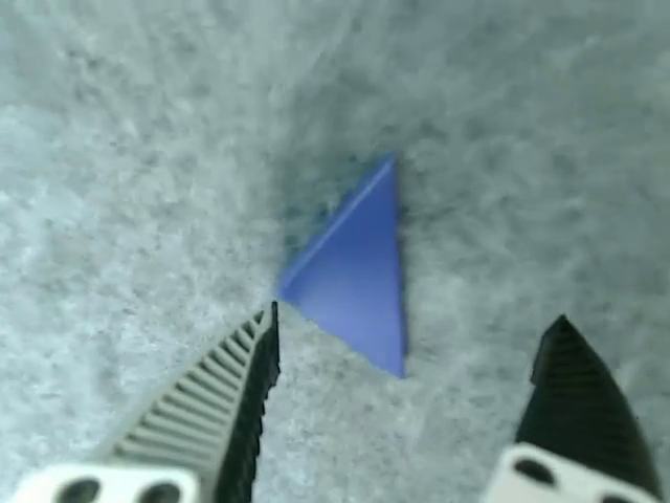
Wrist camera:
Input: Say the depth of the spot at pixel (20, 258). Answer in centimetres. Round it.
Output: The depth is 13 centimetres.
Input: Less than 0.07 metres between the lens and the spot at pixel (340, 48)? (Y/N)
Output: N
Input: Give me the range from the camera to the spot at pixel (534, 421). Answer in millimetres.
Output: Maybe 84 millimetres.
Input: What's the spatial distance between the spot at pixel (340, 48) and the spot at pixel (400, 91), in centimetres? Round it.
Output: Around 2 centimetres.
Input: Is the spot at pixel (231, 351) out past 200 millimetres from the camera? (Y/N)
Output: N
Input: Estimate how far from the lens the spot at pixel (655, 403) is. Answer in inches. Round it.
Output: Roughly 6 inches.
